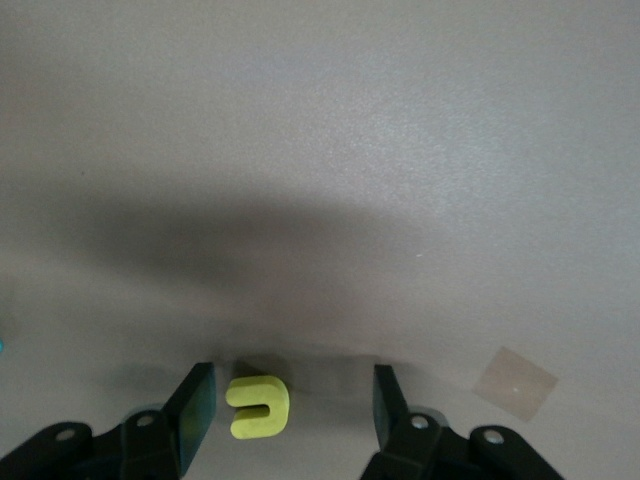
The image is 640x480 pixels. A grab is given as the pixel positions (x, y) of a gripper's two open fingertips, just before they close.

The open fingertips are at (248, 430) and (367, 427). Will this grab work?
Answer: No

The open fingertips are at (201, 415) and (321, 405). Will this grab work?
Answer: Yes

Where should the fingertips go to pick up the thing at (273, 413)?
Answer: [[205, 405], [316, 400]]

